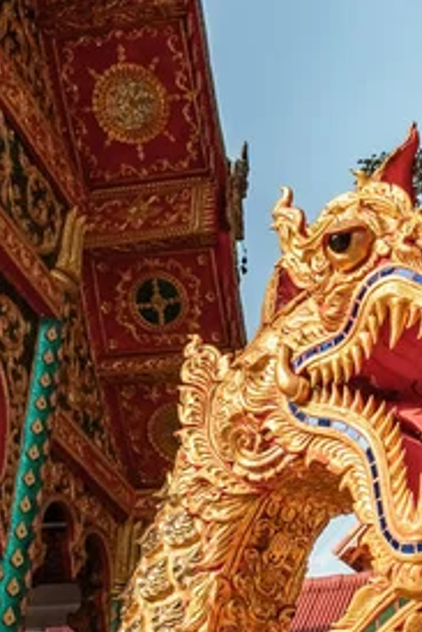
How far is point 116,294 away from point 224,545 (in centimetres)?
464

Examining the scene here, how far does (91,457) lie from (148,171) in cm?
158

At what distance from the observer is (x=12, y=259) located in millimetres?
5135

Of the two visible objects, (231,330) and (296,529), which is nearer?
(296,529)

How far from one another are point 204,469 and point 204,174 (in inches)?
168

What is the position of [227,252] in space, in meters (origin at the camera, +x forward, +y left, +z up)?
(6.15, -0.09, 0.34)

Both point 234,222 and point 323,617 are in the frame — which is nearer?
point 234,222

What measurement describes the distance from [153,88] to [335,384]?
4434 millimetres

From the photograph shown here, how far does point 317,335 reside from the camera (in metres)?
1.76

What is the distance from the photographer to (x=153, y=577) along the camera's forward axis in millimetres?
1843

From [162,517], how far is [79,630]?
16.6 ft

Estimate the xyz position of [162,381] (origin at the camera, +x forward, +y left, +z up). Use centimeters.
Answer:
(640, 27, -37)

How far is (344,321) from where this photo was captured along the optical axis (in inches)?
67.5

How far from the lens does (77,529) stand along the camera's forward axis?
6.06m

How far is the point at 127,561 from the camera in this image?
653cm

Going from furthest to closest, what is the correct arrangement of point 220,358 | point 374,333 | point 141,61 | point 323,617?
point 323,617, point 141,61, point 220,358, point 374,333

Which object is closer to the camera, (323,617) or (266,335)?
(266,335)

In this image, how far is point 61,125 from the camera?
6.01 metres

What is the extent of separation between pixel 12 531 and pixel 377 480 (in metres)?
3.65

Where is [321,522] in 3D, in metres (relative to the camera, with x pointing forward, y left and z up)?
(1.89, -0.18, -0.34)

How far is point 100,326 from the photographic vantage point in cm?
641

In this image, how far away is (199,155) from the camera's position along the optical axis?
5.98 meters

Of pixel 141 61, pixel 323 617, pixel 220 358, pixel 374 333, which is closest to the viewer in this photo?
pixel 374 333
